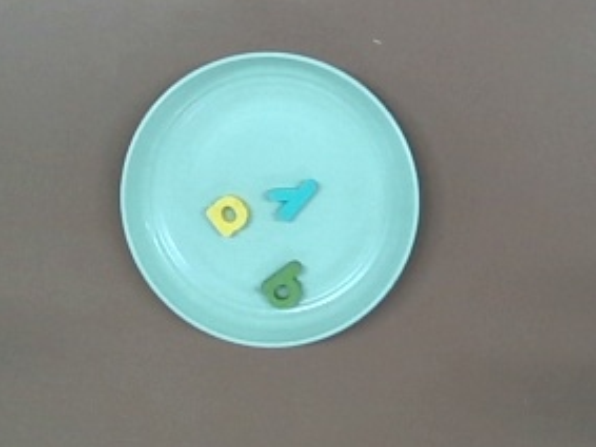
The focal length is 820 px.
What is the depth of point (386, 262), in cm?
55.1
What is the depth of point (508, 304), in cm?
56.9
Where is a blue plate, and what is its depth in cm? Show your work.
Location: (257, 125)
Edges: (121, 200), (418, 200)
Size in pixels = 418 - 121 = 297 px
Actual size ≈ 19.8 cm
Distance from the camera = focal length * actual size / size in pixels = 820 * 19.8 / 297 = 54.7 cm
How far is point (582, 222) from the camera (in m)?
0.559
